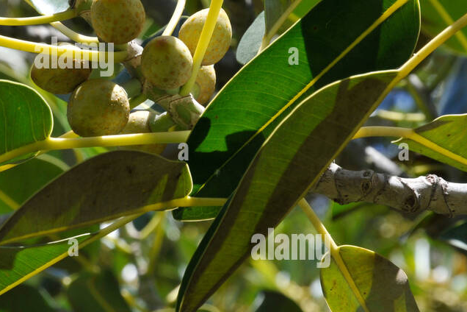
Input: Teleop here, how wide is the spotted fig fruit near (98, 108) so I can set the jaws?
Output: It measures about 2.0 centimeters.
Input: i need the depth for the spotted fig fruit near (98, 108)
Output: 42.4 centimeters or so.
